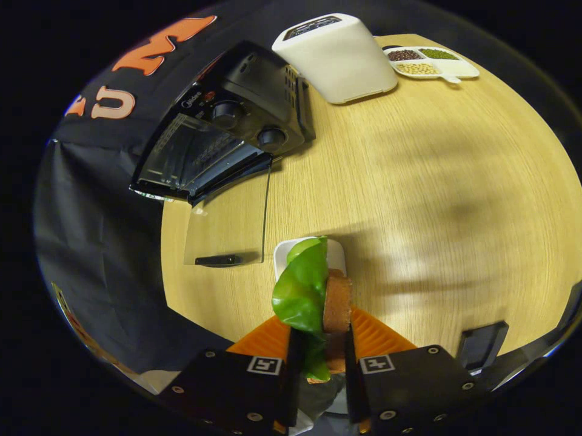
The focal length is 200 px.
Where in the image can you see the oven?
[225, 130]

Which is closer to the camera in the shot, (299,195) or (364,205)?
(364,205)

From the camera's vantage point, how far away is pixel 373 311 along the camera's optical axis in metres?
0.20

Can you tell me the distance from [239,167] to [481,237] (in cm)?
37.3

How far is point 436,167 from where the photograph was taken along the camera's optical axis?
17.7 centimetres

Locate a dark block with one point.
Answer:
[482, 345]

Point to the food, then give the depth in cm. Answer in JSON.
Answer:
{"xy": [313, 290], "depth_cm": 10.8}

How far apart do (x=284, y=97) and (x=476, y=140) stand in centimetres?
27.6

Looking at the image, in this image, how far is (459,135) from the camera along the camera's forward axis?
0.519 ft

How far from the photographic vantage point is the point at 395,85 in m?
0.20

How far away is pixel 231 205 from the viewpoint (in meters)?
0.38

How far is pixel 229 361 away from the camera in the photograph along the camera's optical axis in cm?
6.2

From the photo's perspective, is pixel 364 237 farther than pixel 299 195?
No

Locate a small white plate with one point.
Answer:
[281, 260]

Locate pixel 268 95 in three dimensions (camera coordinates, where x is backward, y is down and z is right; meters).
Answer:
(-0.218, -0.187, -0.037)

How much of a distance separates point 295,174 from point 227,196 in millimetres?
166

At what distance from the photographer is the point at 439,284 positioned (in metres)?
0.16

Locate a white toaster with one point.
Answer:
(340, 57)

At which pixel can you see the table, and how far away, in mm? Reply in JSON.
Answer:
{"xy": [440, 200], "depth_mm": 172}

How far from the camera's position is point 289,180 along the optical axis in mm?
303

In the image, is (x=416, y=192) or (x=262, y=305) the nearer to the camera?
(x=416, y=192)

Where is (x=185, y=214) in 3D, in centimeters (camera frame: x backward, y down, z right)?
(-50.7, -1.4, -30.1)

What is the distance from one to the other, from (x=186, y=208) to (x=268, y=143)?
0.38 meters
